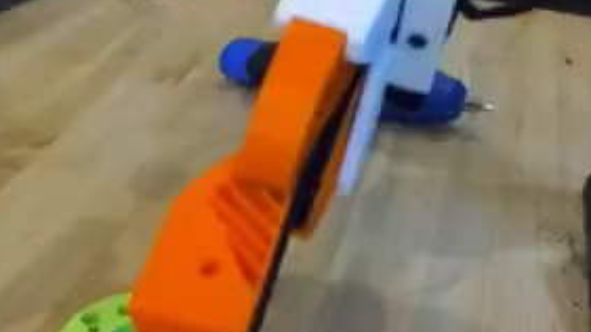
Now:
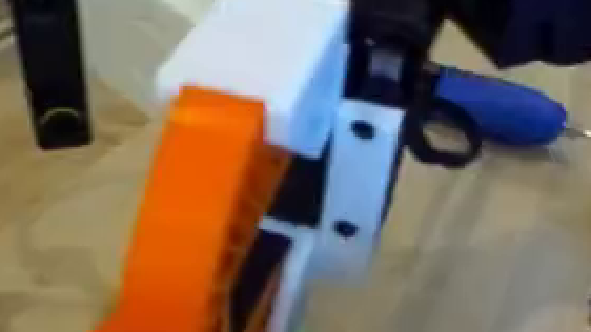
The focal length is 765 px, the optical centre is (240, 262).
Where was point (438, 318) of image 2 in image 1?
[363, 306]
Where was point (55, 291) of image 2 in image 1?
out of view
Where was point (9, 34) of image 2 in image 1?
out of view
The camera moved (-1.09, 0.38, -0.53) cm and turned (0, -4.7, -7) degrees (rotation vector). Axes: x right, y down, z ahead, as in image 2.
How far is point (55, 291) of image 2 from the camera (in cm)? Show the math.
In image 1: out of view, so can't triangulate
Depth ≈ 42.2 cm
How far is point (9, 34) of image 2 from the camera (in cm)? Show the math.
In image 1: out of view, so can't triangulate
Depth ≈ 65.1 cm
